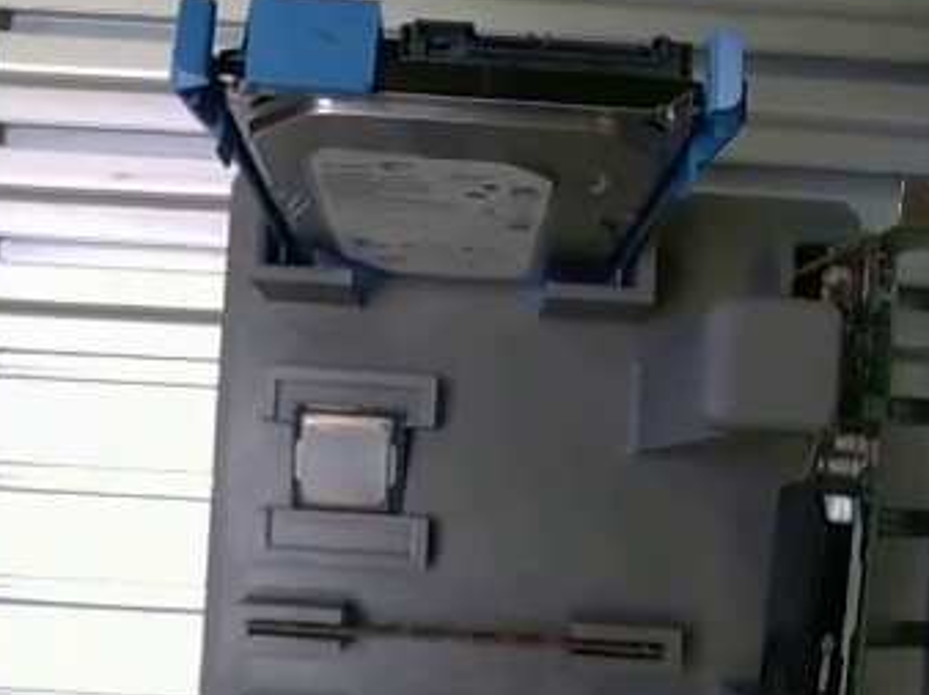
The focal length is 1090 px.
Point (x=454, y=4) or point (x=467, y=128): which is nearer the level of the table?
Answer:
Point (x=454, y=4).
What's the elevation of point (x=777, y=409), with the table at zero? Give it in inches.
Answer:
6 inches.
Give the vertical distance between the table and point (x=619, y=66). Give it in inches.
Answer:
6 inches.
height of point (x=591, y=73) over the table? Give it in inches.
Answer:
6 inches.
